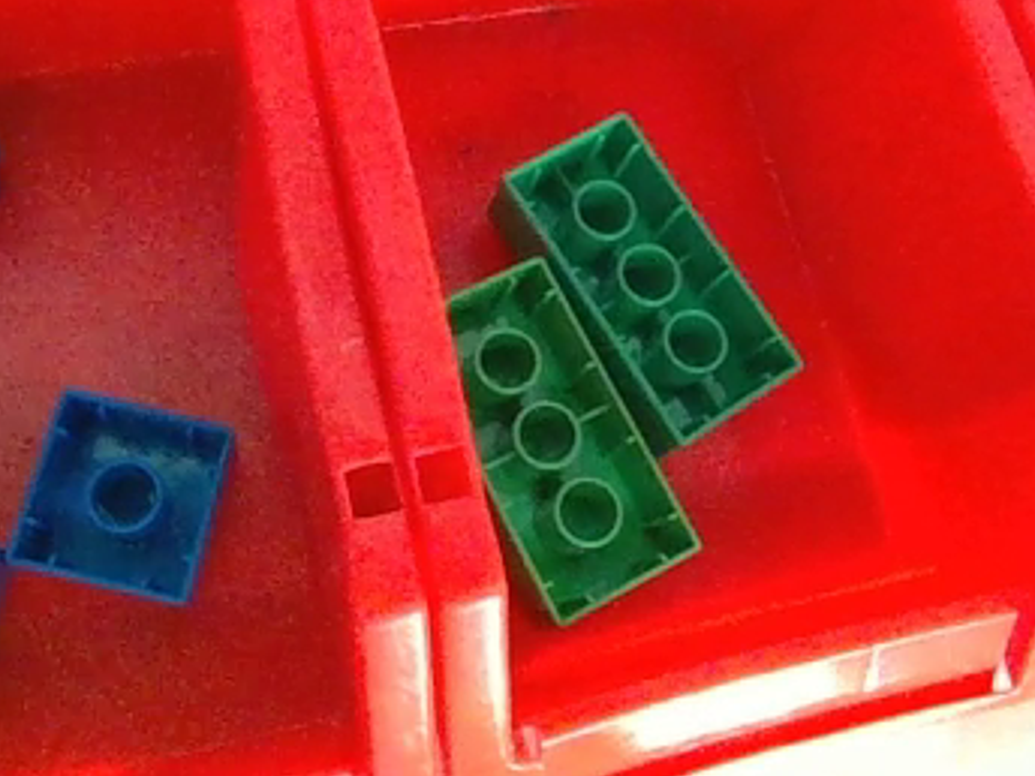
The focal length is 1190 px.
**If a vertical line is drawn on the image halfway between the blue brick @ <121, 503> and the green brick @ <582, 497>, is the blue brick @ <121, 503> to its left or right?**
left

**If this photo were rotated 180 degrees, would the green brick @ <582, 497> end up to the left or right of the blue brick @ <121, 503>?**
left

